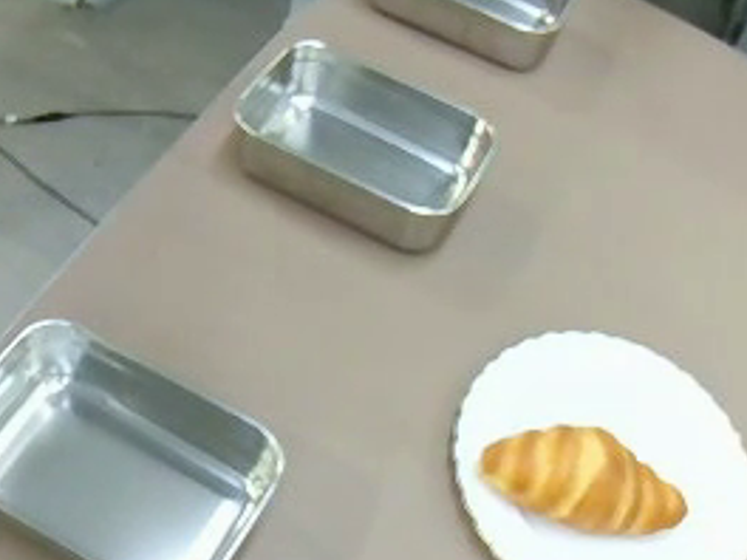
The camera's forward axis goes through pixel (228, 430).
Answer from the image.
Using a camera-centered coordinate system with x right, y down, z forward, where is the bread, in centimetres?

(21.7, 2.7, 62.5)

